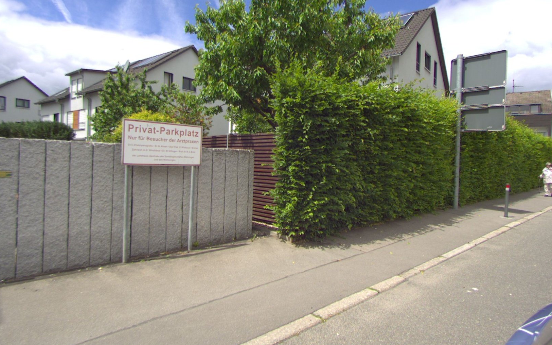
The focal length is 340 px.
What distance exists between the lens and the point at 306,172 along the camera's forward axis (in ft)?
19.2

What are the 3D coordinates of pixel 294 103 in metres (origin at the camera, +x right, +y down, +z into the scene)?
(0.31, -1.14, 5.73)

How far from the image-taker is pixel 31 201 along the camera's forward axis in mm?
3891

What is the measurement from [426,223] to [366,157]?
8.57 feet

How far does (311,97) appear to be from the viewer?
572cm

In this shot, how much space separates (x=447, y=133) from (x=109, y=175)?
342 inches

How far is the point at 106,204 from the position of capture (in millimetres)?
4454

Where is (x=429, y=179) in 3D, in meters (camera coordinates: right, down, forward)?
(4.12, 0.17, 9.31)

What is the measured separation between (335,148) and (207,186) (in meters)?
2.35

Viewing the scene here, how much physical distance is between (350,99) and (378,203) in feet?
7.91

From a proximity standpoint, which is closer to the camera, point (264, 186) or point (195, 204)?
point (195, 204)

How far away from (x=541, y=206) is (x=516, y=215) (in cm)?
334

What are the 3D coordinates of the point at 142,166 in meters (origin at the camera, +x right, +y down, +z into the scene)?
(-1.93, -0.09, 4.78)

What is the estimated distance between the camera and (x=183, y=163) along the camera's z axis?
16.4 ft

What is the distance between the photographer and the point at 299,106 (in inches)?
223

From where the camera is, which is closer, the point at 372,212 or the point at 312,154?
the point at 312,154

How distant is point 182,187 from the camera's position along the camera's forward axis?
17.1 ft

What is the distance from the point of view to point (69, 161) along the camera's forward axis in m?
4.13

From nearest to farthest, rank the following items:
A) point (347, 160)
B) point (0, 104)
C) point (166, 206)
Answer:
point (166, 206) → point (347, 160) → point (0, 104)

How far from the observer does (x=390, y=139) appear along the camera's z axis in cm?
734

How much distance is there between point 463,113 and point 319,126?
23.0 feet

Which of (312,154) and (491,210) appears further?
(491,210)

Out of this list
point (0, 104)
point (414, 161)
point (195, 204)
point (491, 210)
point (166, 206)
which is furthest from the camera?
point (0, 104)
